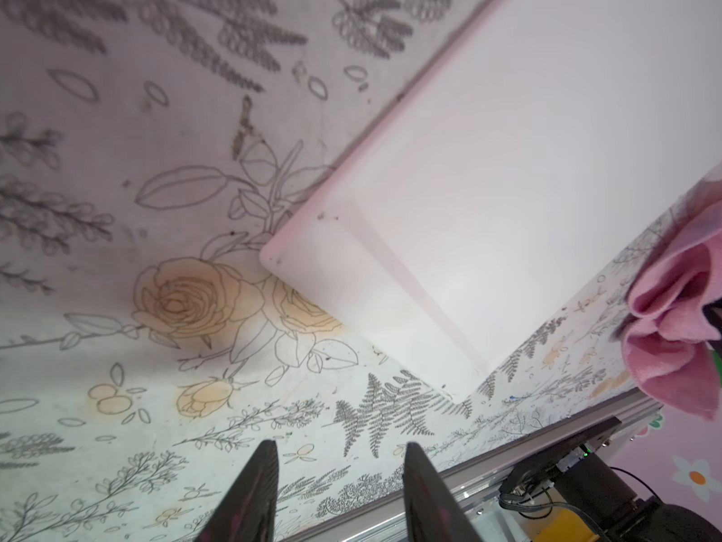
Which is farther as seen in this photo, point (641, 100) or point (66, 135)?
point (641, 100)

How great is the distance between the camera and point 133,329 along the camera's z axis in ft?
0.271

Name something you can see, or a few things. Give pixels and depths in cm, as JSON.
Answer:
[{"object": "bunched pink cloth", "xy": [685, 292], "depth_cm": 22.6}, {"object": "white flat board", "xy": [511, 188], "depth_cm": 11.7}]

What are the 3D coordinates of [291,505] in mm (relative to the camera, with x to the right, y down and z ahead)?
(-40, 127, 170)

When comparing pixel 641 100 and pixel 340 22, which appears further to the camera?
pixel 641 100

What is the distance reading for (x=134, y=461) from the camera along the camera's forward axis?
10.6 centimetres

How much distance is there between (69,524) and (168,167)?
137 millimetres

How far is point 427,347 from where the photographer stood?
0.475 feet

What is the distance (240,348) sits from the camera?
0.331 ft

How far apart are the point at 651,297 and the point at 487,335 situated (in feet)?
0.480

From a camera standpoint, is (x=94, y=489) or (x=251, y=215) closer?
(x=251, y=215)

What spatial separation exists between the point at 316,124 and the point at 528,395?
251 millimetres

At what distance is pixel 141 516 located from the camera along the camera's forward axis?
4.81 inches

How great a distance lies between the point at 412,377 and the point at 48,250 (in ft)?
0.477

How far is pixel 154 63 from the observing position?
59 mm

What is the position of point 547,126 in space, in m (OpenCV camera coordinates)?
(0.065, -0.047, 0.110)

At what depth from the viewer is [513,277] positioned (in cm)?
14.9

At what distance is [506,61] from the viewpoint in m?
0.091
